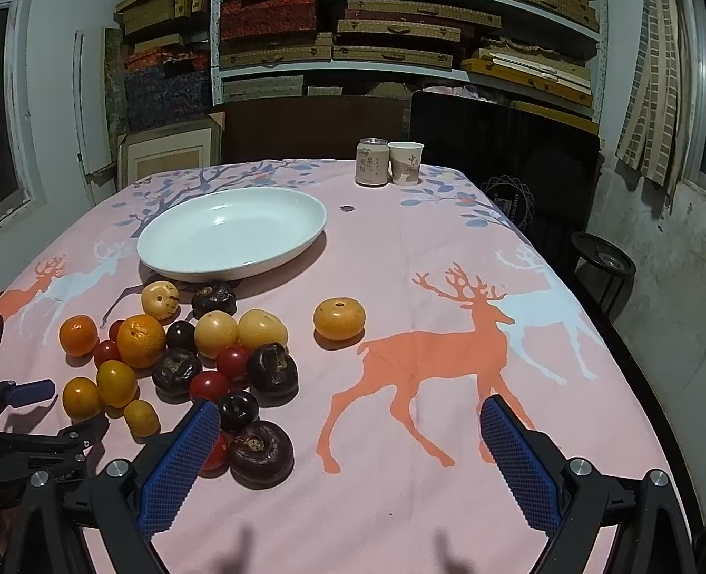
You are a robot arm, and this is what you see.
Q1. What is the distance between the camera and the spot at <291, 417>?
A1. Its depth is about 21.5 centimetres.

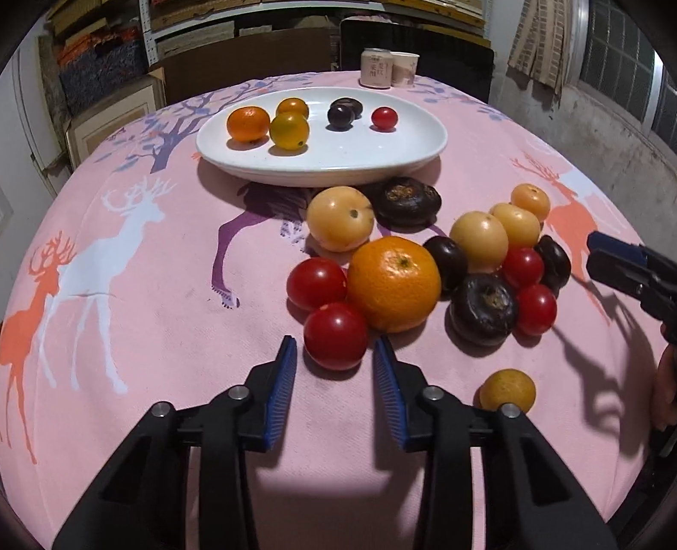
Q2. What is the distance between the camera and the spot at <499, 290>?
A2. Its depth is about 12.6 centimetres.

